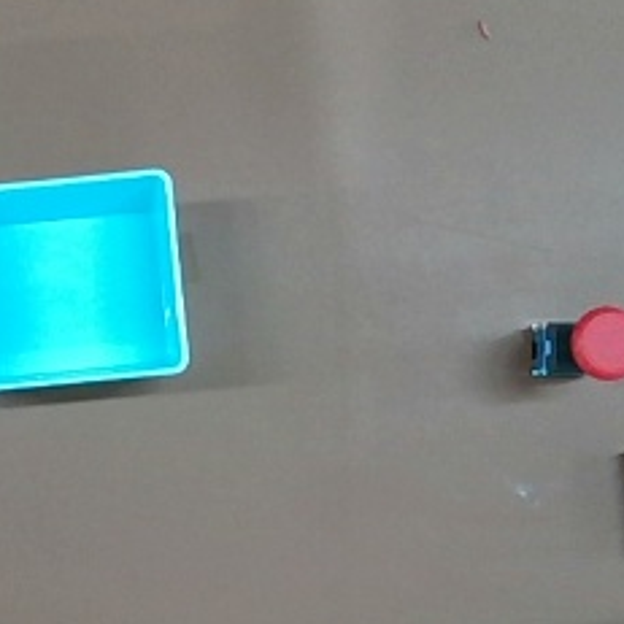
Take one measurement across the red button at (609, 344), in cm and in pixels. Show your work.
Actual span ≈ 3.9 cm
Endpoints: (609, 306), (609, 379)
Span in the image = 379 - 306 = 73 px
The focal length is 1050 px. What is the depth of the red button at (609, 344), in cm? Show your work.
Depth = focal length × actual span / span in the image = 1050 × 3.9 / 73 = 56.1 cm
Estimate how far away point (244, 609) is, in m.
0.62
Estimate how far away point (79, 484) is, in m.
0.62
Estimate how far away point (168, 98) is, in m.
0.62
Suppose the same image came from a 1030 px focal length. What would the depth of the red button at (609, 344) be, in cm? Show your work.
Depth = focal length × actual span / span in the image = 1030 × 3.9 / 73 = 55.0 cm
